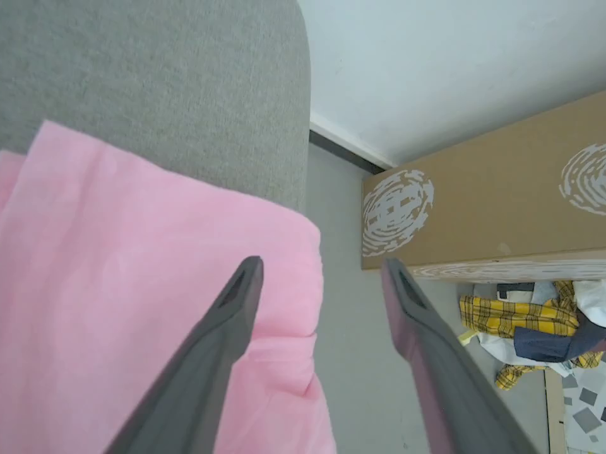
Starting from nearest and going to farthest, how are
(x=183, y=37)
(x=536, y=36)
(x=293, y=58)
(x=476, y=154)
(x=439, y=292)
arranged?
(x=183, y=37) → (x=293, y=58) → (x=536, y=36) → (x=476, y=154) → (x=439, y=292)

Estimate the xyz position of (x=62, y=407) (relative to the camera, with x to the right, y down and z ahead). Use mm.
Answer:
(-101, 76, 132)

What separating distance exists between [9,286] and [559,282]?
1.009 metres

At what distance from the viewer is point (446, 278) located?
2.573 ft

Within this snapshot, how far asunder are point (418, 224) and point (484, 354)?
2.089 ft

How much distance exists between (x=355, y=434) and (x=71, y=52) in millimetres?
742

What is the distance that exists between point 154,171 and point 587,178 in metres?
0.555

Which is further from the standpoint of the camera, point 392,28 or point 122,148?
point 392,28

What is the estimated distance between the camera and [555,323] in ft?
2.408

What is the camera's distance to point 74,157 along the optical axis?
5.75 inches

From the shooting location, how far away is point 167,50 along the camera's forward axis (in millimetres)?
188

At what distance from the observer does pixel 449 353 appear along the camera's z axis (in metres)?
0.067

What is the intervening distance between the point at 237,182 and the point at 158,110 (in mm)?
59

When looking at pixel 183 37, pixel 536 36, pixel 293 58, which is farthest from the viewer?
pixel 536 36

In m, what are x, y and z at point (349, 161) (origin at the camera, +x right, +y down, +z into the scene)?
(0.114, -0.163, 0.756)

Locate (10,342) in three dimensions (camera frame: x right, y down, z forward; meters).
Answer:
(-0.116, 0.046, 0.125)

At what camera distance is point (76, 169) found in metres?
0.146

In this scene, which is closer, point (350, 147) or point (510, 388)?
point (350, 147)

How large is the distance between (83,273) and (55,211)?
29 mm

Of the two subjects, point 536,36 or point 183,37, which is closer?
point 183,37

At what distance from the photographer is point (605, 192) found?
0.393 metres

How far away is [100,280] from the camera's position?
14.7 cm

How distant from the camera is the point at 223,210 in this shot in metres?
0.183
